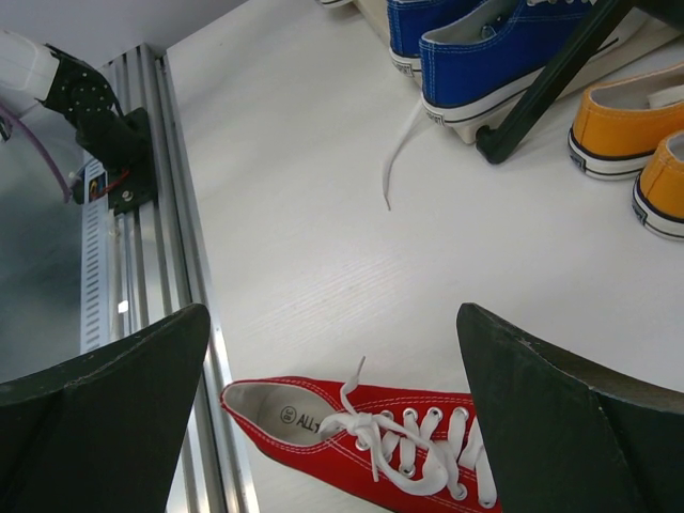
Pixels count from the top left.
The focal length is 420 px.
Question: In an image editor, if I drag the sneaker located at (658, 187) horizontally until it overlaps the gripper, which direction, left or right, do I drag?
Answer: left

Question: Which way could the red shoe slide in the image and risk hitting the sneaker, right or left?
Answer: right

